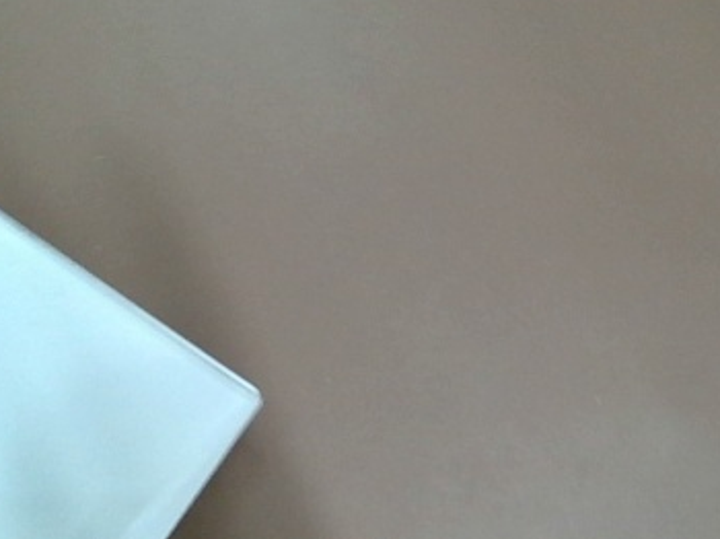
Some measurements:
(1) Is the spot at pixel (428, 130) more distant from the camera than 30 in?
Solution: Nope
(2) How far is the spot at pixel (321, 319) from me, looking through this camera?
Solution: 19 in
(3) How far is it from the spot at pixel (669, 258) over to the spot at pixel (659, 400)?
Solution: 4 in
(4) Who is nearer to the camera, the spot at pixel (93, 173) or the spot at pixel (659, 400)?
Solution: The spot at pixel (659, 400)
